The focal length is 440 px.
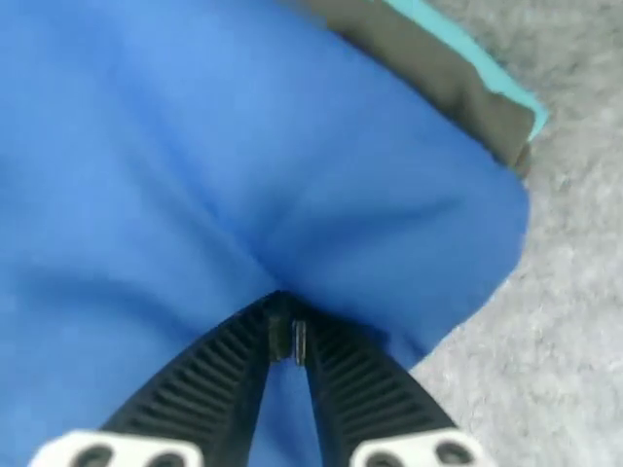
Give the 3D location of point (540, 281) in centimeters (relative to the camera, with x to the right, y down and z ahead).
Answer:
(8.4, 1.8, 16.8)

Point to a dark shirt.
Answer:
(419,58)

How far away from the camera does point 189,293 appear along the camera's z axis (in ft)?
0.448

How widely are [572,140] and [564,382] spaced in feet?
0.349

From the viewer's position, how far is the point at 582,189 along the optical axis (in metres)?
0.153

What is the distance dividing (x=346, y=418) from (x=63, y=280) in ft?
0.320

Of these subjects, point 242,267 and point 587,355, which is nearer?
point 242,267

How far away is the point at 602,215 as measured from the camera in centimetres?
15.6

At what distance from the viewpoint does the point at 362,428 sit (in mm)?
83

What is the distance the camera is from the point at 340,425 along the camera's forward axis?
0.275 ft

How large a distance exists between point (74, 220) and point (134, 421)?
0.070 metres

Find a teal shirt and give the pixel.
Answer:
[487, 84]

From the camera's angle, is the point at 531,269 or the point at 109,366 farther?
the point at 531,269

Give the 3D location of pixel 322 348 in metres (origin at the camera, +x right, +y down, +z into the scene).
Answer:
(0.001, 0.028, 0.108)

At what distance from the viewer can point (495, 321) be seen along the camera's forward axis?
17.6cm

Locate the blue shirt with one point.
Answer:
(243, 157)

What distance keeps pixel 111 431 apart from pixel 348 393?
45mm

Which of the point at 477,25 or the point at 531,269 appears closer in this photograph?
the point at 477,25

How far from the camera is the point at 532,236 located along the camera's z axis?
6.31 inches

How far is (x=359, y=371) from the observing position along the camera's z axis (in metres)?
0.099
